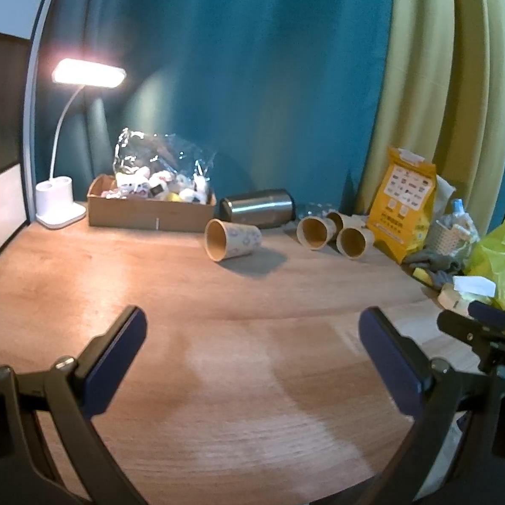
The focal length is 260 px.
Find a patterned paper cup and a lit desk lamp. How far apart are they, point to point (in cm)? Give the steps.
Patterned paper cup: pixel (232, 241), depth ≈ 42.5 cm
Lit desk lamp: pixel (60, 192), depth ≈ 42.2 cm
Gap in the image plane ≈ 37.3 cm
Depth gap = 42.5 − 42.2 = 0.3 cm
Distance = √(gap in the image plane² + depth gap²) = √(37.3² + 0.3²) = 37.3 cm
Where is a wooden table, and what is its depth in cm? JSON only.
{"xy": [210, 345], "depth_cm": 28.8}
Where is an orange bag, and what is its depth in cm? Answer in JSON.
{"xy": [405, 205], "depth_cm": 54.6}
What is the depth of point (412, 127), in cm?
59.8
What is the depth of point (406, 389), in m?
0.06
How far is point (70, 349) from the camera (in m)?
0.22
